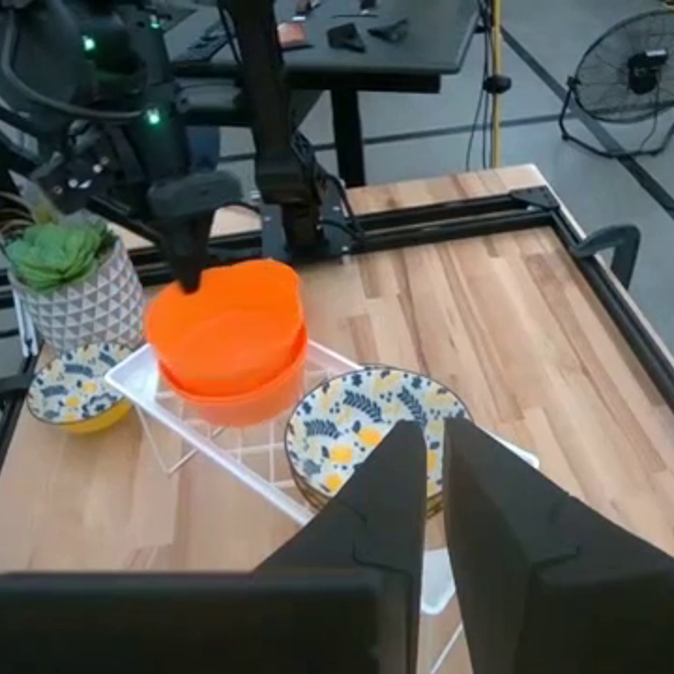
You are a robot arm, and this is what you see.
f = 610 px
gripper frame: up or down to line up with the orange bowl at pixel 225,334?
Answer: down
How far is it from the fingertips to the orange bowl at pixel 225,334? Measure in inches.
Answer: 16.3 inches
